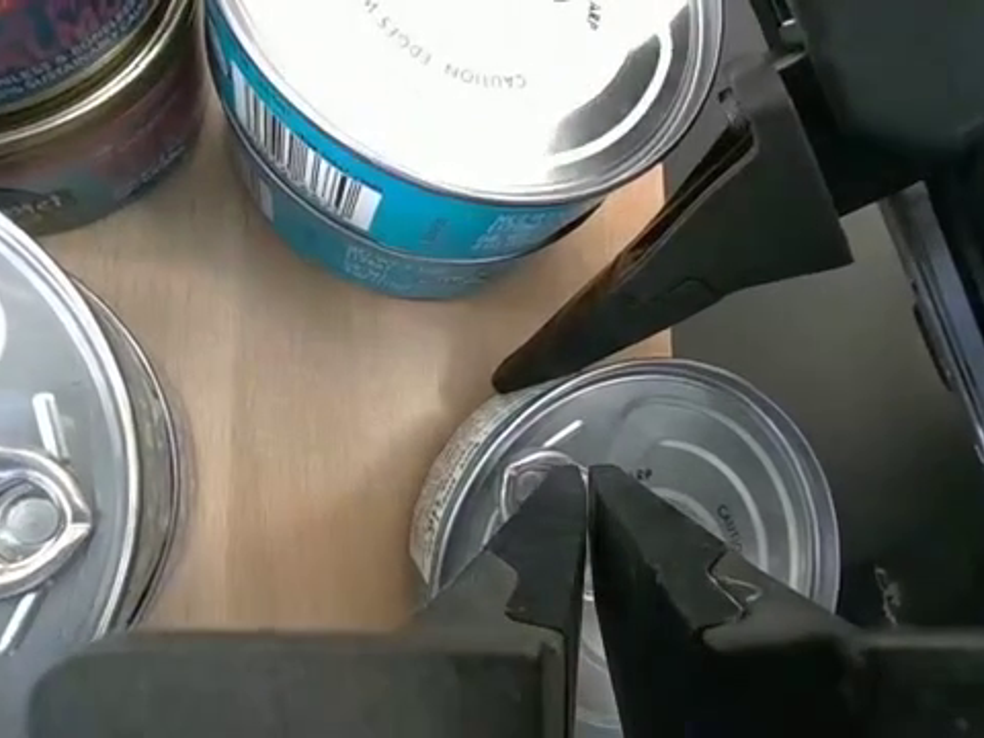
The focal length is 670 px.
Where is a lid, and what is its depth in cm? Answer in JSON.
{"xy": [542, 95], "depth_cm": 9.9}
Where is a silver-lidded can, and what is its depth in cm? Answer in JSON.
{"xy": [659, 417], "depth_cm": 14.0}
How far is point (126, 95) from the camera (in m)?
0.102
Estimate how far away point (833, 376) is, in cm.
19.3
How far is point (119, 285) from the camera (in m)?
0.134
